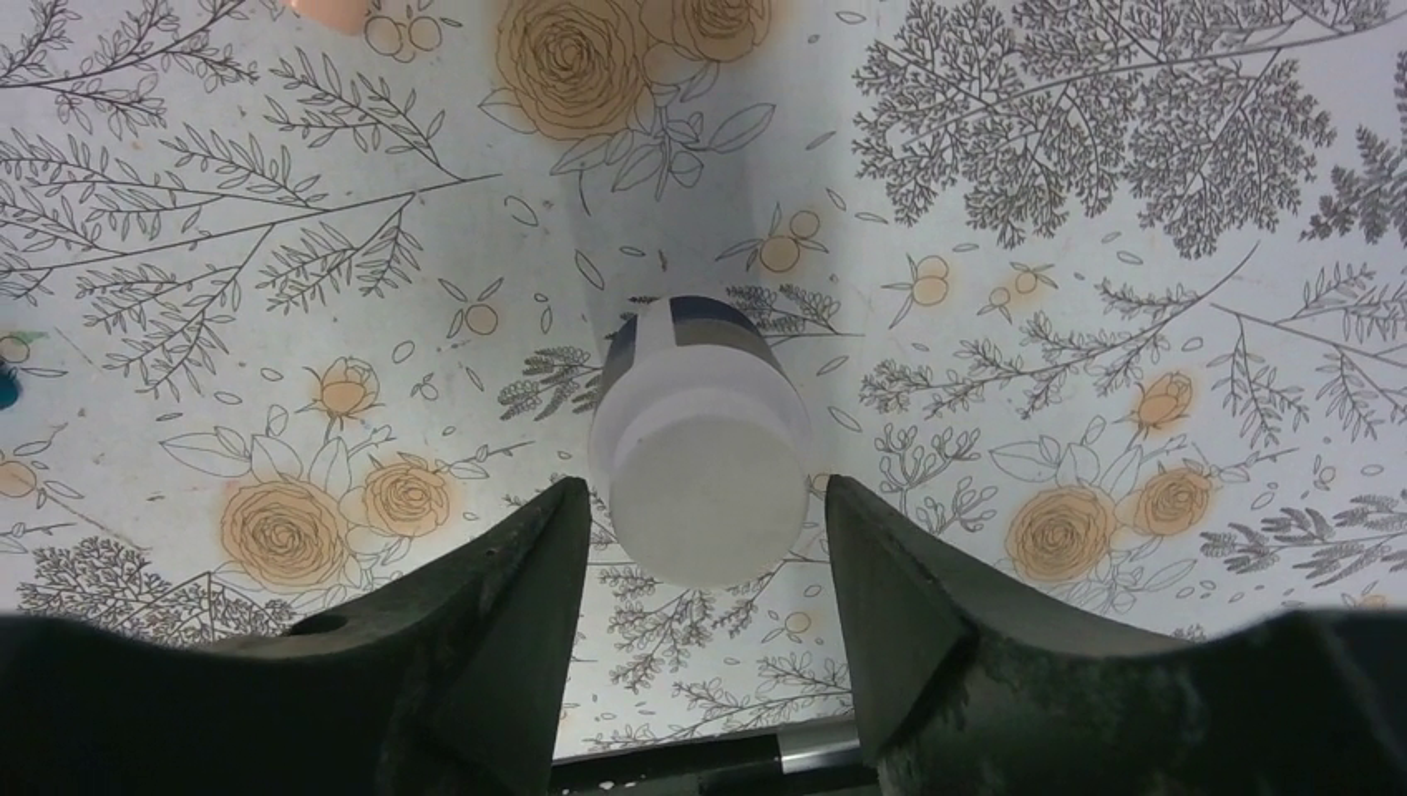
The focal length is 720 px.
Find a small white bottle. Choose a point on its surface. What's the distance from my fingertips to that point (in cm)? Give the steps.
Where the fingertips would meet: pixel (706, 494), depth ≈ 14.9 cm
Small white bottle: pixel (704, 435), depth ≈ 13.7 cm
Forward = object depth - fingertip depth = 13.7 - 14.9 = -1.2 cm
Right of the fingertips ≈ 0.0 cm
Down from the fingertips ≈ -1.3 cm
Total distance = √(forward² + right² + down²) = √((-1.2)² + 0.0² + (-1.3)²) = 1.8 cm
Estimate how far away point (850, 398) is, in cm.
22.7
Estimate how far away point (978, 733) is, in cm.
6.5
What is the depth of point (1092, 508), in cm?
24.8
